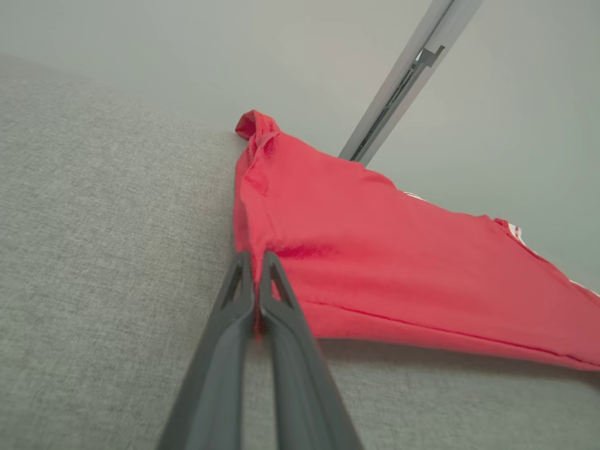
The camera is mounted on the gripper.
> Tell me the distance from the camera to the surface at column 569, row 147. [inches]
~26.3 inches.
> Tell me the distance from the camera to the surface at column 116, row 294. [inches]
~4.8 inches.
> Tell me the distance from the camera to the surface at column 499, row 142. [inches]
~25.9 inches.
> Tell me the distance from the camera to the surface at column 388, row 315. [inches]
~6.5 inches.
